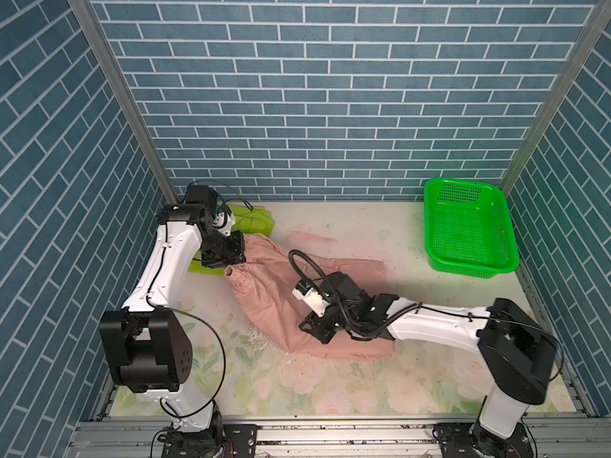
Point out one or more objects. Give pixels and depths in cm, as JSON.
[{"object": "green plastic basket", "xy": [469, 225], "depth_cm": 118.2}]
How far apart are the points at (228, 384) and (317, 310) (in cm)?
30.9
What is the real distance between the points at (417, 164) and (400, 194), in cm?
15.1
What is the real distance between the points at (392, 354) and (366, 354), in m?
0.07
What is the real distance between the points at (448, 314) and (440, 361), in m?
0.40
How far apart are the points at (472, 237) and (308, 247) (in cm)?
55.3
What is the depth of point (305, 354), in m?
0.88
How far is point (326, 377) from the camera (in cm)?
85.0
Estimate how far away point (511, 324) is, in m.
0.49
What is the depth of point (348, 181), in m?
1.22
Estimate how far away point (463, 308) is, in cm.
54.0
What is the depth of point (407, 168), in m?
1.18
